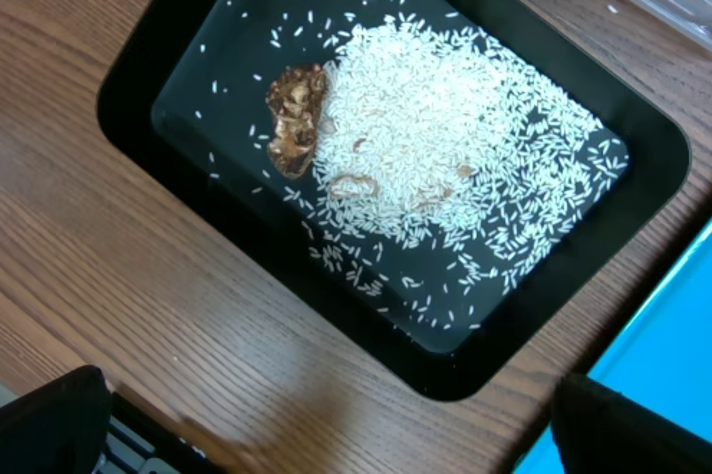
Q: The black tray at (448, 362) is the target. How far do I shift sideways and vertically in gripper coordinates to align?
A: 7.1 cm right, then 12.9 cm down
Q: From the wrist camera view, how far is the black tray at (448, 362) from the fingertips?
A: 21.1 cm
